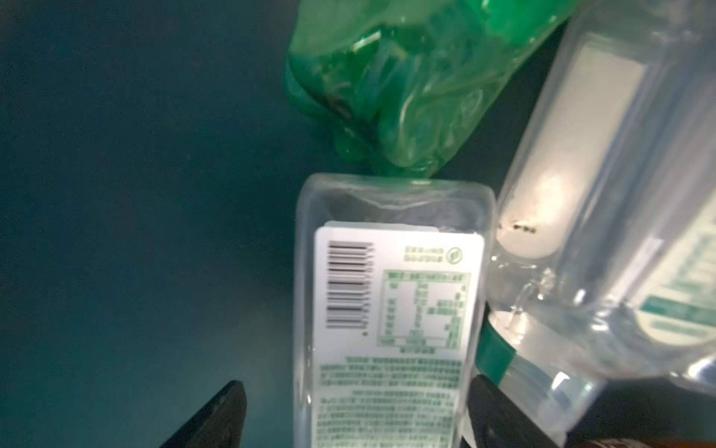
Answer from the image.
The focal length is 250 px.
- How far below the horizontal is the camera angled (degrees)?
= 81
